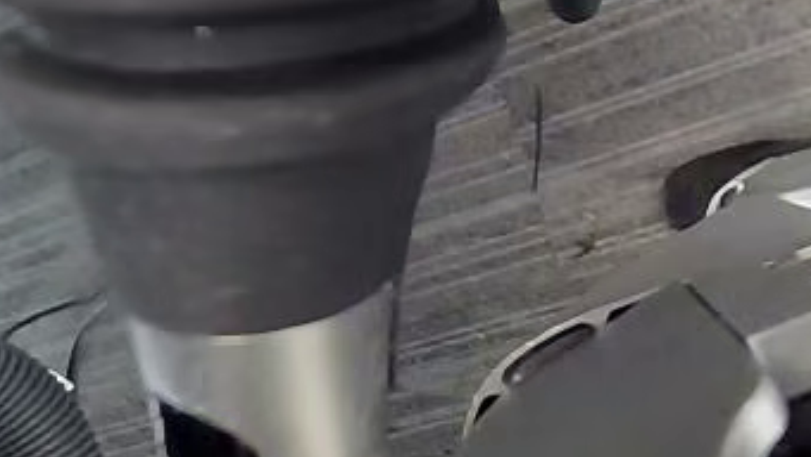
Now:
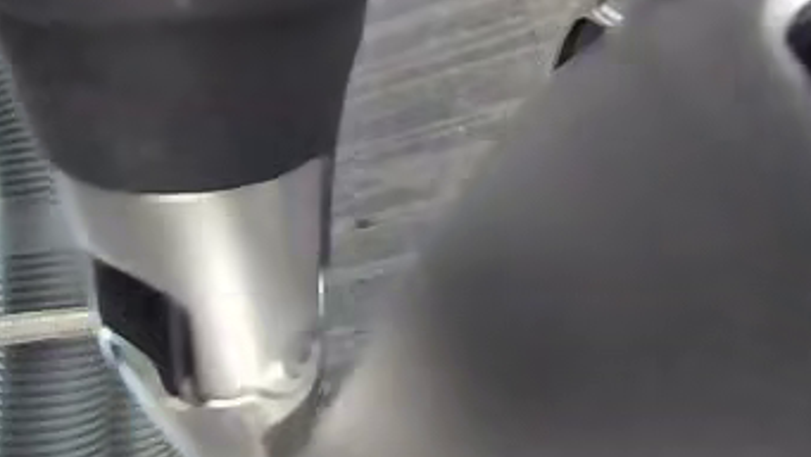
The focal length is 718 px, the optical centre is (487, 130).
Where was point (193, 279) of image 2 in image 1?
moved
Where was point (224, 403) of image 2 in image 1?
moved
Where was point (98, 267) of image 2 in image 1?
on the gripper
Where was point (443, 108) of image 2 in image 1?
[471, 309]
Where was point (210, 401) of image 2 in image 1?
moved
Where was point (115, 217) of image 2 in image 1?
on the gripper
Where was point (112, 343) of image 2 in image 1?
on the gripper
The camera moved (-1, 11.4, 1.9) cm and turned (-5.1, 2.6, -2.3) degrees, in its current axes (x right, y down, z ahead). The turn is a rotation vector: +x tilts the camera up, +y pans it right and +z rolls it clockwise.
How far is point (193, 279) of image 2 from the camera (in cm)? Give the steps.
In image 1: it moved, so can't triangulate
Estimated depth: about 6.6 cm
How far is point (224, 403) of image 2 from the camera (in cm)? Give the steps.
In image 1: it moved, so can't triangulate
Estimated depth: about 7.0 cm
